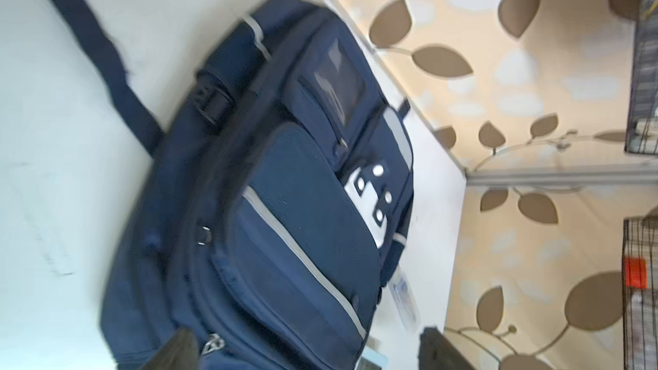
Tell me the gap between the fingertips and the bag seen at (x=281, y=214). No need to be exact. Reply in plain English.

0.18 m in a straight line.

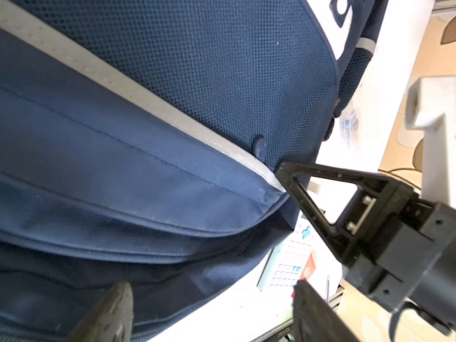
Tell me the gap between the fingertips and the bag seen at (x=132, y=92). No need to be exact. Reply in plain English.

0.10 m in a straight line.

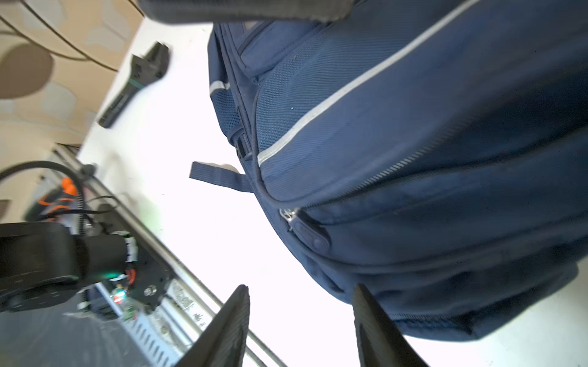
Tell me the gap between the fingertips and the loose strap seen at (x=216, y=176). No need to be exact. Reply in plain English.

0.25 m in a straight line.

